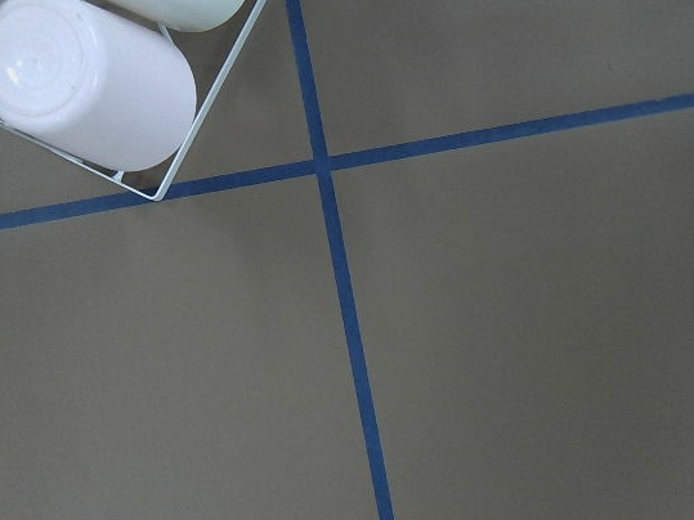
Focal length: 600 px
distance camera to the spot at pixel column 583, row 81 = 41.3 cm
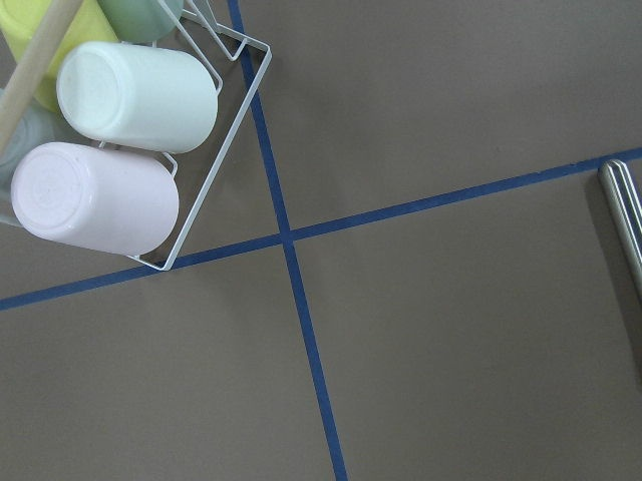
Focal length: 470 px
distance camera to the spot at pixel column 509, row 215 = 41.7 cm
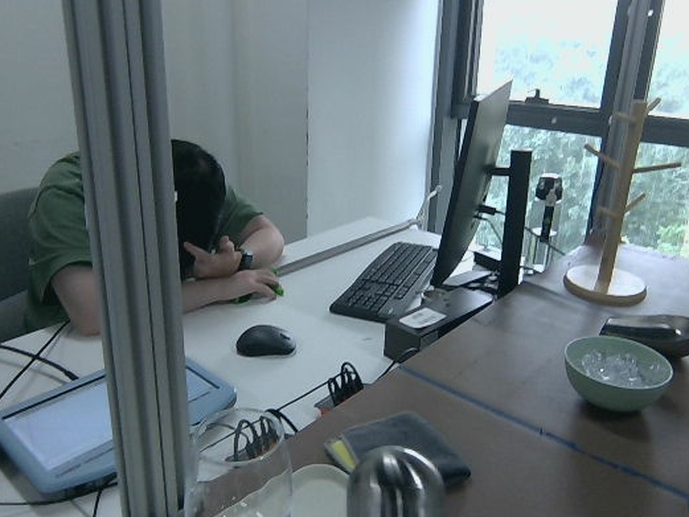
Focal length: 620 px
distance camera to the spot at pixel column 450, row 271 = 112.9 cm
